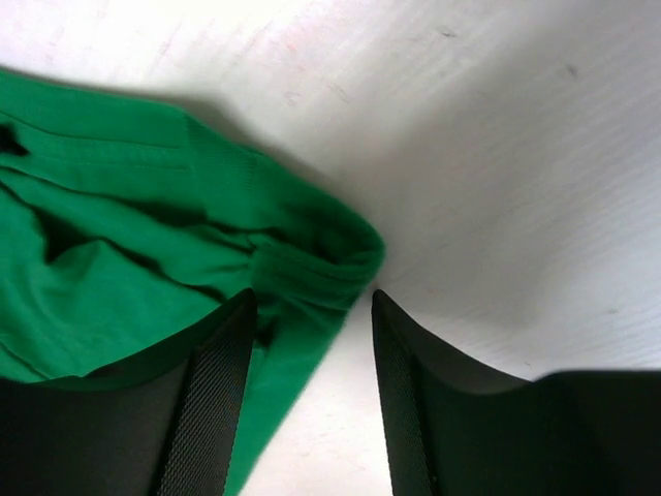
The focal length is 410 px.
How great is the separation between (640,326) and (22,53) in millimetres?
207

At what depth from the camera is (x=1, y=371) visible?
0.22m

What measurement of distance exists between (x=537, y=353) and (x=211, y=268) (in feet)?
0.40

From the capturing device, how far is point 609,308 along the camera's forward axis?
0.13 meters

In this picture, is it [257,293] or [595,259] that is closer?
[595,259]

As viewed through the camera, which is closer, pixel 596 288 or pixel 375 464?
pixel 596 288

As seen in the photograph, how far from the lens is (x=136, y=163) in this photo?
0.13 metres

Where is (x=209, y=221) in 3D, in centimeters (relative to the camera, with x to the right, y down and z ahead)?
(-4.2, -1.1, 14.0)

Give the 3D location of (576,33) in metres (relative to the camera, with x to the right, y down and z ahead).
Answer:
(0.053, -0.047, 0.085)

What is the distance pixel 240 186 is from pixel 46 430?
94 millimetres

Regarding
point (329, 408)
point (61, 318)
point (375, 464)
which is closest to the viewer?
point (61, 318)

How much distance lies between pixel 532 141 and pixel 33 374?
0.26 m

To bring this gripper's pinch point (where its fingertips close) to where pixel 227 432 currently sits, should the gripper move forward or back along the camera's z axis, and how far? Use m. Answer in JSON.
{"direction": "back", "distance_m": 0.047}

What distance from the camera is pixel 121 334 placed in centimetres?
18.4

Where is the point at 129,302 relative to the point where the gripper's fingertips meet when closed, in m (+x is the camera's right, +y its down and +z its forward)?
(-0.078, 0.004, 0.020)

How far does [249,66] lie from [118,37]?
37mm

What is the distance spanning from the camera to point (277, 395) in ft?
0.62

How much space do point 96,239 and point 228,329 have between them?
0.09m

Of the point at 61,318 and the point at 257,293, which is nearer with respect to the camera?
the point at 257,293

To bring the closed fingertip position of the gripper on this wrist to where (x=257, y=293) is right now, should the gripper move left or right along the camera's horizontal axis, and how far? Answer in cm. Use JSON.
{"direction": "left", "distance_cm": 2.1}

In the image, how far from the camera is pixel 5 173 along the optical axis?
0.15 meters

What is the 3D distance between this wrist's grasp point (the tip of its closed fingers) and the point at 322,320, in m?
0.009

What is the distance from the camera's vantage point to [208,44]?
0.342ft

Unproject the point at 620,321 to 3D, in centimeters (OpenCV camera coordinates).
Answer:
(9.3, 2.2, 12.9)

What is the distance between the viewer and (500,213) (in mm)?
115

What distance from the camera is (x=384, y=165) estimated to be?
0.11 metres

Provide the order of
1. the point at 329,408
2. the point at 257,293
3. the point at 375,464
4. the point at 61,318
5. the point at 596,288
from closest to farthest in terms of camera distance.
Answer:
the point at 596,288 → the point at 257,293 → the point at 61,318 → the point at 329,408 → the point at 375,464
